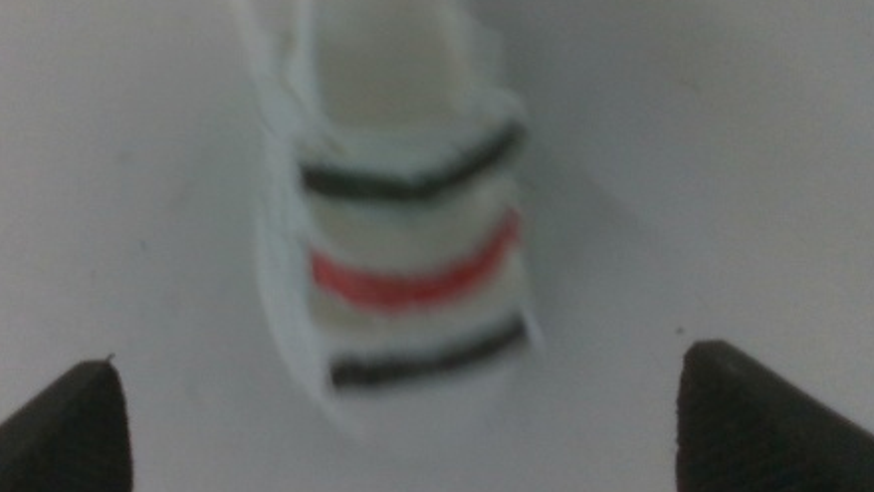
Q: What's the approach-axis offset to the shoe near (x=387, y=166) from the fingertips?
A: The remaining forward travel before the fingers are even with the shoe near (x=387, y=166) is 64 millimetres.
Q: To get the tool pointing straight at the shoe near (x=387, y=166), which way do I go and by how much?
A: To point right at the shoe near (x=387, y=166), I need to shift 3 millimetres to the left and 10 millimetres up.
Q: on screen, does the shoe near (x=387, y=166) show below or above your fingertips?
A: The shoe near (x=387, y=166) appears above the fingertips in the image.
